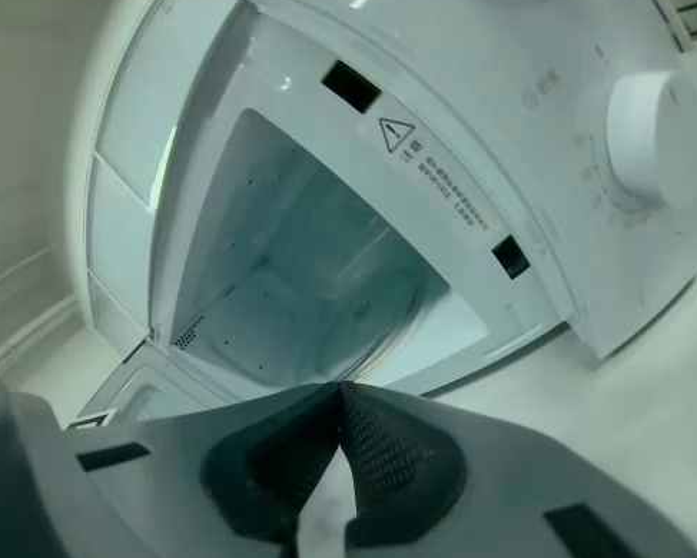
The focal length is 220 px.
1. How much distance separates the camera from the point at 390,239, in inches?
Approximately 14 inches
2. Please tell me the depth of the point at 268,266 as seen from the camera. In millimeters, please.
Approximately 405 millimeters
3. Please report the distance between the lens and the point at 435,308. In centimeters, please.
Approximately 18 centimeters
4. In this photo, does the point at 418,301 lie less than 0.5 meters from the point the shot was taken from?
Yes
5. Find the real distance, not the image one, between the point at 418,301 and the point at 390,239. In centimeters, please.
Approximately 16 centimeters
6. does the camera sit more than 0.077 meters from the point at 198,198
Yes
